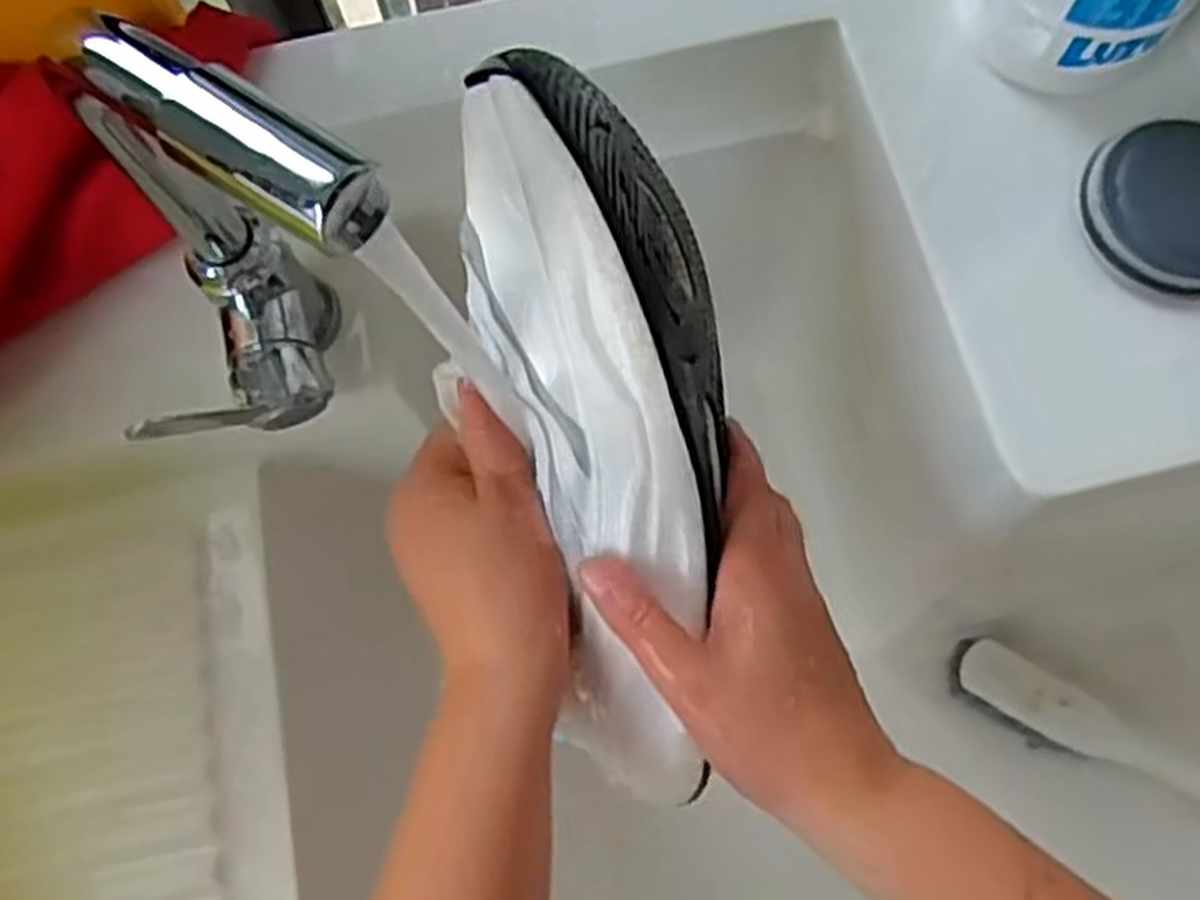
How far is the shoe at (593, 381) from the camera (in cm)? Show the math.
Edges: (526, 49), (687, 806)
True size across the line of sight ~ 28.1 cm
Size in pixels = sqrt((687 - 526)**2 + (806 - 49)**2) = 774 px
Focal length ~ 1030 px
Depth = focal length * true size / size in pixels = 1030 * 28.1 / 774 = 37.4 cm
